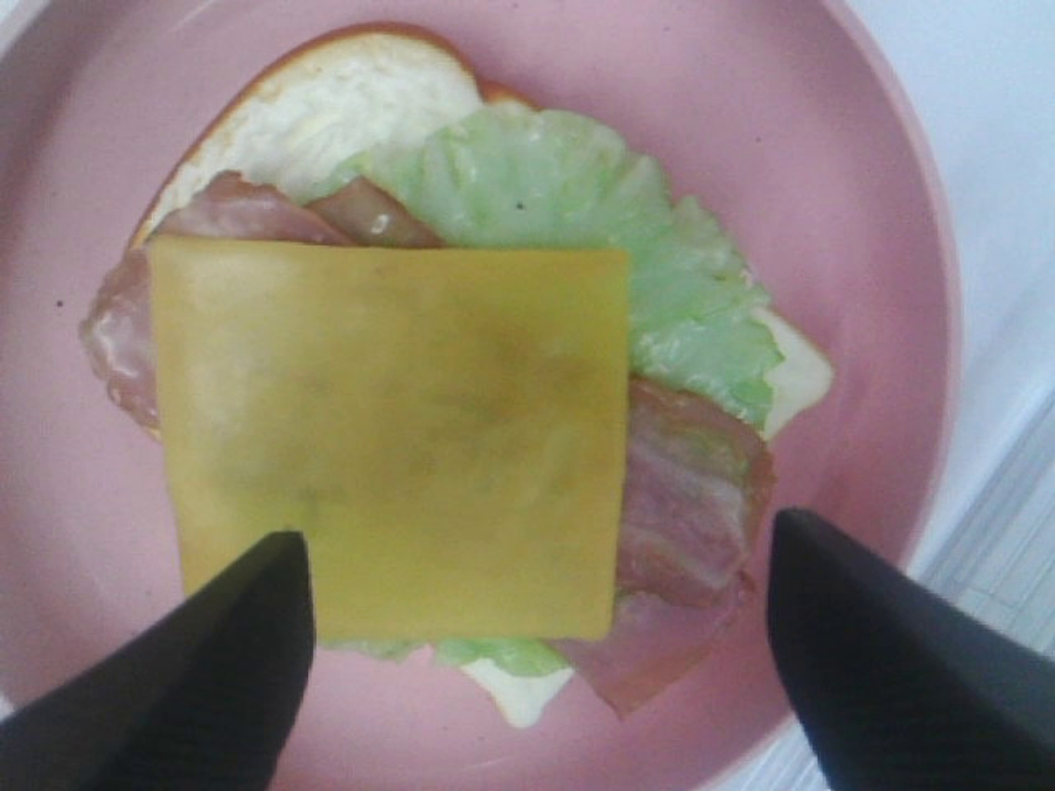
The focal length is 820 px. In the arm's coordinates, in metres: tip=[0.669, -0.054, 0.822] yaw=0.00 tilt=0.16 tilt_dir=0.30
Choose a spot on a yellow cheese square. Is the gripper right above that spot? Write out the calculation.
Yellow cheese square: pixel (412, 407)
Going straight down, the gripper lands at: (493, 468)
Gap right in the picture ≈ -0.015 m
Gap up in the picture ≈ 0.013 m
Picture right, in the arm's axes = (cos(yaw), sin(yaw)) = (cos(0.00), sin(0.00)) = (1.000, 0.000)
Picture up, in the arm's axes = (-sin(yaw), cos(yaw)) = (0.000, 1.000)
Move = gap right × picture right + gap up × picture up = -0.015 × (1.000, 0.000) + 0.013 × (0.000, 1.000) = (-0.015, 0.013) m
New position = tip + move = (0.669, -0.054) + (-0.015, 0.013) = (0.654, -0.041) m
Distance to move = √((-0.015)² + 0.013²) = 0.01985 m
Lined up (within 0.02 m)? 0.01985 < 0.02, so yes
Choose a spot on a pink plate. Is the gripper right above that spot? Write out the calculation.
Pink plate: pixel (775, 114)
Going straight down, the gripper lands at: (493, 468)
Gap right in the picture ≈ 0.068 m
Gap up in the picture ≈ 0.064 m
Picture right, in the arm's axes = (cos(yaw), sin(yaw)) = (cos(0.00), sin(0.00)) = (1.000, 0.000)
Picture up, in the arm's axes = (-sin(yaw), cos(yaw)) = (0.000, 1.000)
Move = gap right × picture right + gap up × picture up = 0.068 × (1.000, 0.000) + 0.064 × (0.000, 1.000) = (0.068, 0.064) m
New position = tip + move = (0.669, -0.054) + (0.068, 0.064) = (0.737, 0.010) m
Distance to move = √(0.068² + 0.064²) = 0.093 m
Lined up (within 0.02 m)? 0.093 ≥ 0.02, so no
